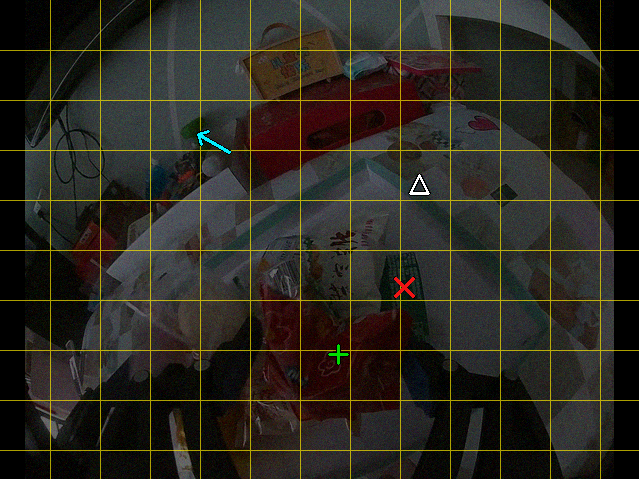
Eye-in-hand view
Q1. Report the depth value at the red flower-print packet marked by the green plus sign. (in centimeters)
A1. It's roughly 8.6 centimeters from the lens.

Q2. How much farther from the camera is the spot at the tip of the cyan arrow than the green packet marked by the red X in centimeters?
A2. 30.7 centimeters behind.

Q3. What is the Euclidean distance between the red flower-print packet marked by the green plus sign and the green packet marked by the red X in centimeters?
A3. Just about 7.3 centimeters.

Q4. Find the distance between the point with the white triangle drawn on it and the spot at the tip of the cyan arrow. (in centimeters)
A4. About 53.3 centimeters, straight-line.

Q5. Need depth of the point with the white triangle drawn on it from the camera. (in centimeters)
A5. Around 21.1 centimeters.

